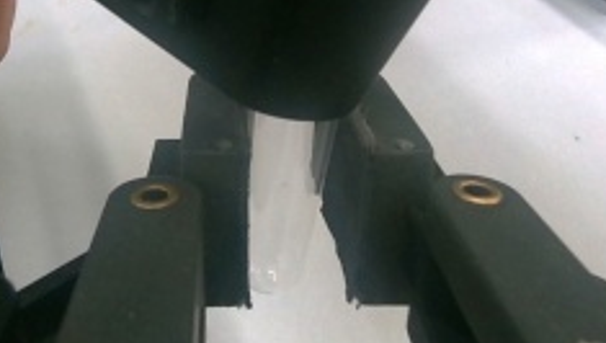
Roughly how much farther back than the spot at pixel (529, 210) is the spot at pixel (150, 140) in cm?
15.1 cm
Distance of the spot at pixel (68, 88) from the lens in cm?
24.3 cm
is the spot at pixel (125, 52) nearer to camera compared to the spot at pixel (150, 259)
nope
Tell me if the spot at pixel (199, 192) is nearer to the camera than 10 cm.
yep
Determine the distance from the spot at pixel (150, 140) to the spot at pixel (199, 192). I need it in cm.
16.1 cm
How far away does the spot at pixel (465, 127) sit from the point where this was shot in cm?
22.7 cm
